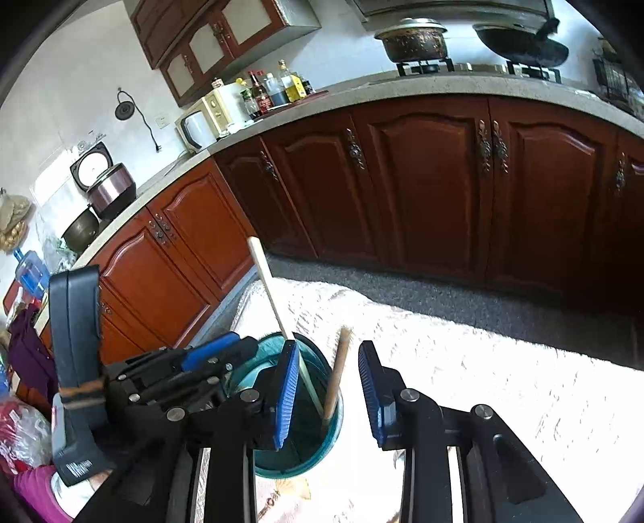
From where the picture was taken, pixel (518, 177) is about 0.472 m away.
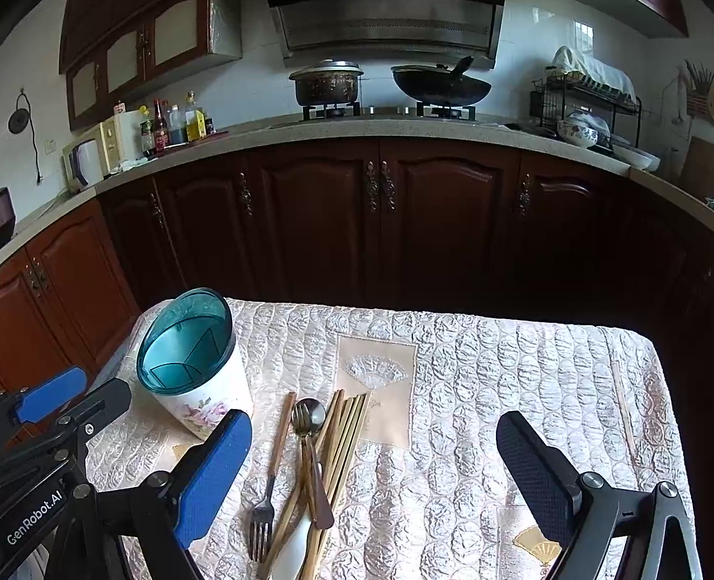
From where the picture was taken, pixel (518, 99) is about 1.064 m away.
